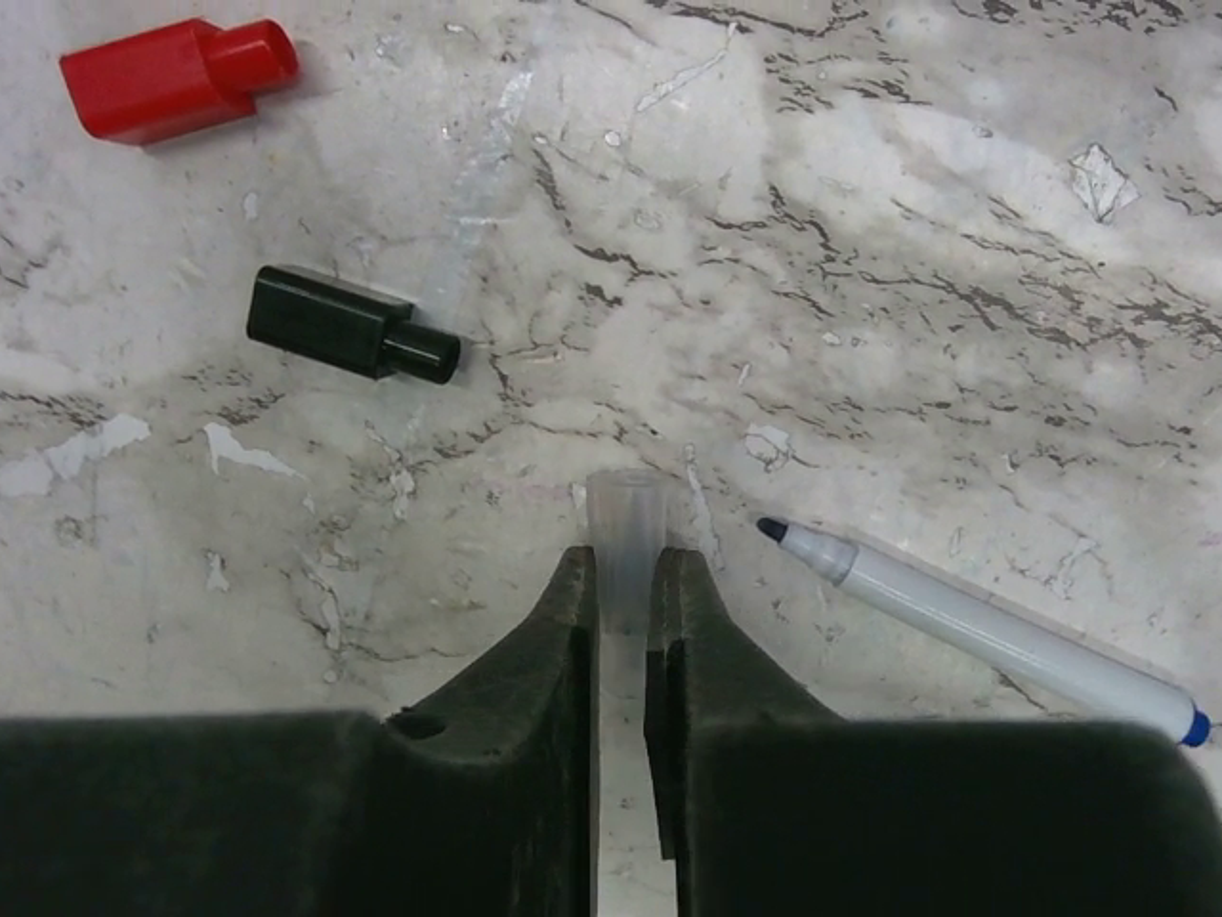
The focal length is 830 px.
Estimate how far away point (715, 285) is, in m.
0.140
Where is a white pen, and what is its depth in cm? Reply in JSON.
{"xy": [1022, 648], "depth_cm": 14.9}
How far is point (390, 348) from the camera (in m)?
0.137
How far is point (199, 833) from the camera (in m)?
0.031
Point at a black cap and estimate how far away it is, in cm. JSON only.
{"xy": [335, 323], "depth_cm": 13.5}
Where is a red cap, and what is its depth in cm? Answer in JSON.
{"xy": [161, 85], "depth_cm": 12.8}
